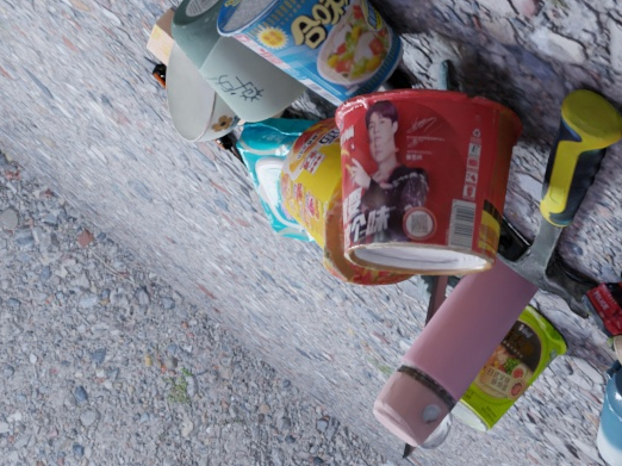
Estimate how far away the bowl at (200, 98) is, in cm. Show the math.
Edges: (170, 54), (232, 128)
Real size across the line of sight ≈ 9.4 cm
Apparent size = √((232 − 170)² + (128 − 54)²) = 97 px
Focal length ≈ 1090 px
Depth = focal length × real size / apparent size = 1090 × 9.4 / 97 = 105.6 cm
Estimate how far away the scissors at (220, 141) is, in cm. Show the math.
Edges: (155, 65), (240, 161)
Real size across the line of sight ≈ 15.6 cm
Apparent size = √((240 − 155)² + (161 − 65)²) = 128 px
Depth = focal length × real size / apparent size = 1090 × 15.6 / 128 = 132.8 cm
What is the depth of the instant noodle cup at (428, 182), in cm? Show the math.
Edges: (427, 89), (427, 275)
Real size across the line of sight ≈ 13.4 cm
Apparent size = 275 − 89 = 186 px
Depth = focal length × real size / apparent size = 1090 × 13.4 / 186 = 78.5 cm
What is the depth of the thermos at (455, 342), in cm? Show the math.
Edges: (506, 264), (397, 436)
Real size across the line of sight ≈ 19.0 cm
Apparent size = √((506 − 397)² + (436 − 264)²) = 204 px
Depth = focal length × real size / apparent size = 1090 × 19.0 / 204 = 101.5 cm
